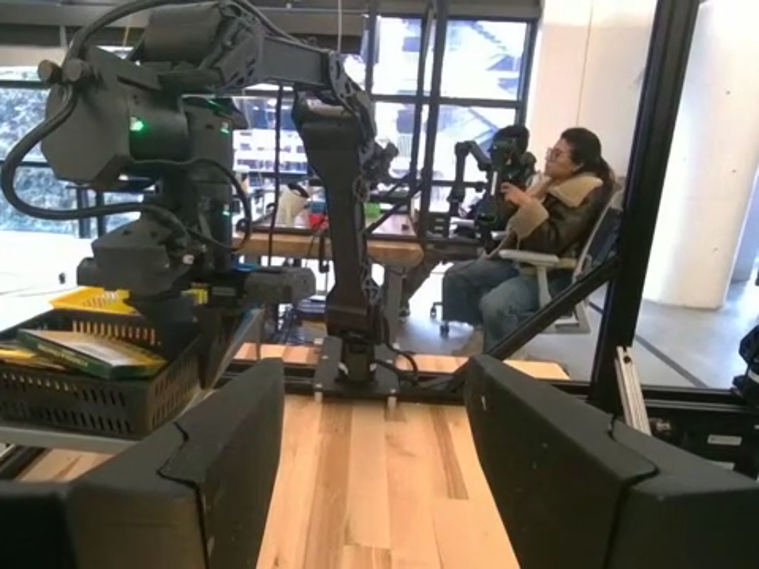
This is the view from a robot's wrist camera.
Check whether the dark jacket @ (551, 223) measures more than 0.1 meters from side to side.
Yes.
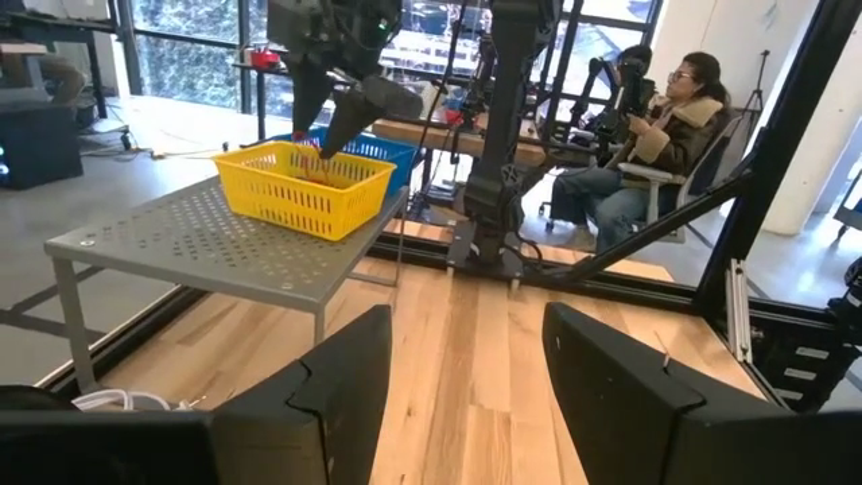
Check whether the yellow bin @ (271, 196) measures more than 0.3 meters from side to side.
No.
